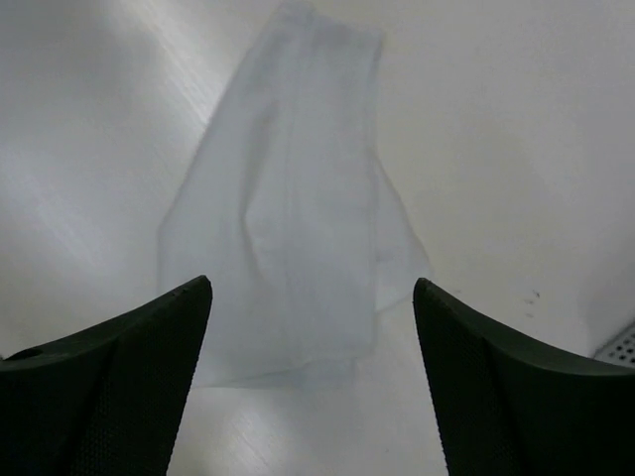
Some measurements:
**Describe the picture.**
A blurry, dim view of a folded pale cloth on a light surface, with two black gripper fingers at the bottom.

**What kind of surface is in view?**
A plain, whitish flat surface

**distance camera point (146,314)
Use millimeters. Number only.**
102

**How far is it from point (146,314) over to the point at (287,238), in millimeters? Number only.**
234

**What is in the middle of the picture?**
A folded white cloth

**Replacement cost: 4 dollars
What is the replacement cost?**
The replacement cost is 4 dollars.

